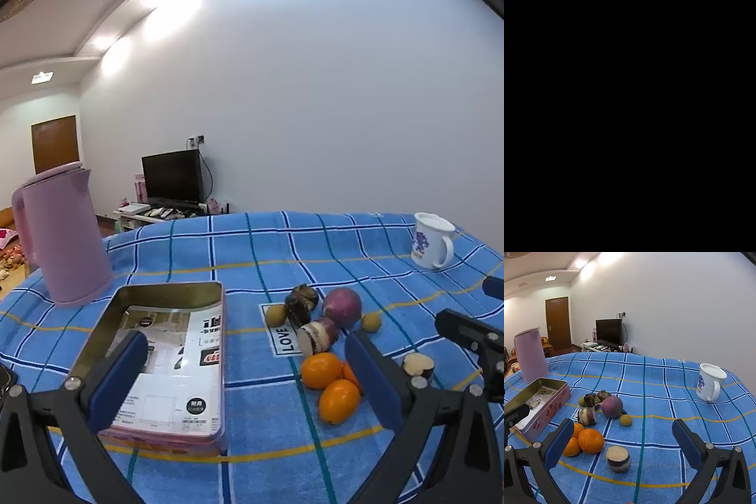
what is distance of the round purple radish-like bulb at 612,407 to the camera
approx. 244 mm
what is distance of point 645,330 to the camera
approx. 1572 mm
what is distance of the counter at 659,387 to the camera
approx. 384 mm
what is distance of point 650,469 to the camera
approx. 153 mm
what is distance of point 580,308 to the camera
approx. 2857 mm
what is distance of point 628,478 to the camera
approx. 139 mm
